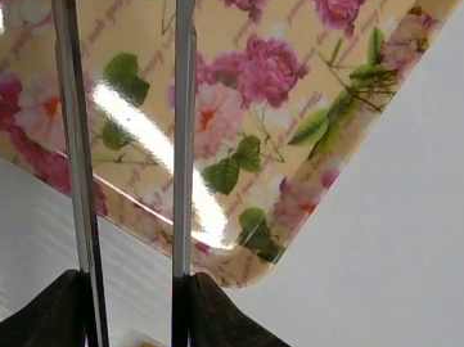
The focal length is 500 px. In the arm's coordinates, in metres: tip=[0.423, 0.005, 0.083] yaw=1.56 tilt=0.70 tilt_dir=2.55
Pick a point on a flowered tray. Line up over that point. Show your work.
Flowered tray: at (315, 21)
Where the gripper would land: (79, 219)
Error right in the picture ≈ 0.107 m
Error up in the picture ≈ 0.076 m
Picture right, in the arm's axes = (cos(yaw), sin(yaw)) = (cos(1.56), sin(1.56)) = (0.011, 1.000)
Picture up, in the arm's axes = (-sin(yaw), cos(yaw)) = (-1.000, 0.011)
Move = error right * picture right + error up * picture up = 0.107 * (0.011, 1.000) + 0.076 * (-1.000, 0.011) = (-0.075, 0.108) m
New position = tip + move = (0.423, 0.005) + (-0.075, 0.108) = (0.348, 0.113) m
Distance to move = sqrt((-0.075)^2 + 0.108^2) = 0.131 m
Lined up before moving (within 0.02 m)? 0.131 >= 0.02, so no
